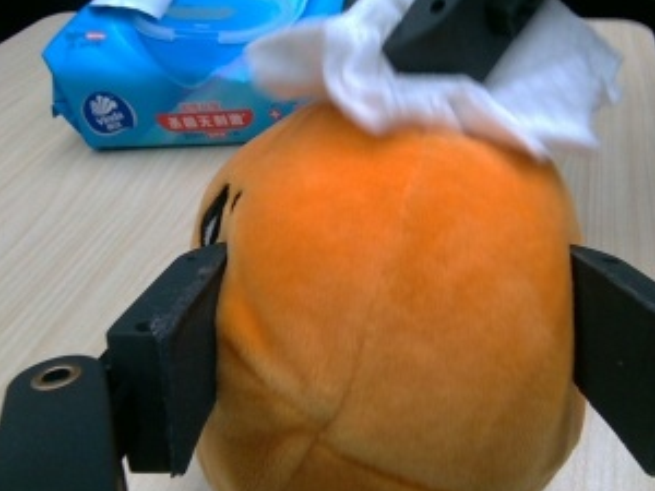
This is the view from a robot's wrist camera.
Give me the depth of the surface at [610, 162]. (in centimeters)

around 25.3 centimeters

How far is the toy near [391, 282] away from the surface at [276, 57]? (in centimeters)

around 4.9 centimeters

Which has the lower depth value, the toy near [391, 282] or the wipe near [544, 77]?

the toy

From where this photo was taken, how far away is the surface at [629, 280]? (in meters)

around 0.074 meters

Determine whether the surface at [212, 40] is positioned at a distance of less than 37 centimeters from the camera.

yes

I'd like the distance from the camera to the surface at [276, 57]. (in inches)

around 3.5 inches

